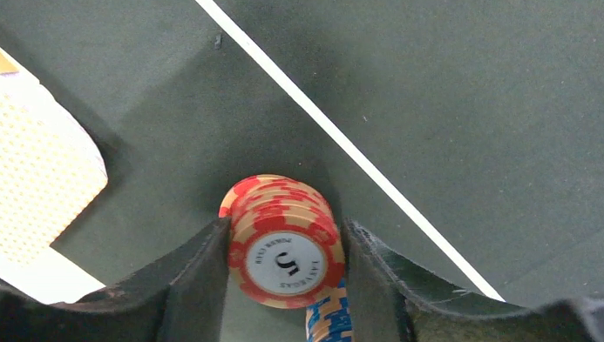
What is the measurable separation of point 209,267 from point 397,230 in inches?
3.33

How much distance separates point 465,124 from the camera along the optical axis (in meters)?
0.141

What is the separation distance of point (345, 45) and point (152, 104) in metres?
0.073

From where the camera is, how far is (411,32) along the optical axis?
0.419ft

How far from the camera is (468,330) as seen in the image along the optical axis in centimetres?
4.7

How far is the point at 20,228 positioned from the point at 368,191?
136mm

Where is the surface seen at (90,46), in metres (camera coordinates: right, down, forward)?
(-0.074, -0.044, 0.130)

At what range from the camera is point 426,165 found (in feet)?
0.485

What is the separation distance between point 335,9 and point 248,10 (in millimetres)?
29

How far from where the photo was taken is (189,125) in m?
0.142

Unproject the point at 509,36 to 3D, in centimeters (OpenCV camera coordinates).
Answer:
(6.9, -4.5, 12.8)

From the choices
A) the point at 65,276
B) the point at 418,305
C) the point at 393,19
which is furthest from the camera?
the point at 65,276

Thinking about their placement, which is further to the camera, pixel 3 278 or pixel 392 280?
pixel 3 278

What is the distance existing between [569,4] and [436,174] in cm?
6.9

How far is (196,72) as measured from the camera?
0.439 feet

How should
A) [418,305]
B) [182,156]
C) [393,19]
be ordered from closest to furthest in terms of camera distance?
[418,305]
[393,19]
[182,156]

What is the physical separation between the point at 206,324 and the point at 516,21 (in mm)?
136

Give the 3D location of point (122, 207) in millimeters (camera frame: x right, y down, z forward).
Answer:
(-76, 16, 157)

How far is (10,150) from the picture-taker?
12.7cm

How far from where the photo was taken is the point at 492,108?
13.8cm

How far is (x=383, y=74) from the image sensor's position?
0.438 feet

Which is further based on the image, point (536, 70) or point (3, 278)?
point (3, 278)

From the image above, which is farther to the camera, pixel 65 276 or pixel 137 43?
pixel 65 276
